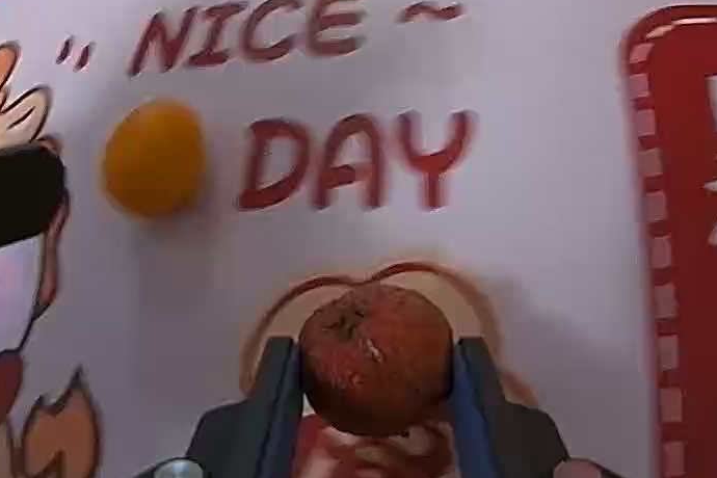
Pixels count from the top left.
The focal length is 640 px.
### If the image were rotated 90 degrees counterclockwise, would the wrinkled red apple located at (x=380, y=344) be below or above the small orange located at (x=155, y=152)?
above

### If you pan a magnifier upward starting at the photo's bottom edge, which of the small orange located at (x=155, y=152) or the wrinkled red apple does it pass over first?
the wrinkled red apple

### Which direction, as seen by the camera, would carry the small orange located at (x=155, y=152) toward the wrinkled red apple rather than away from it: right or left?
right

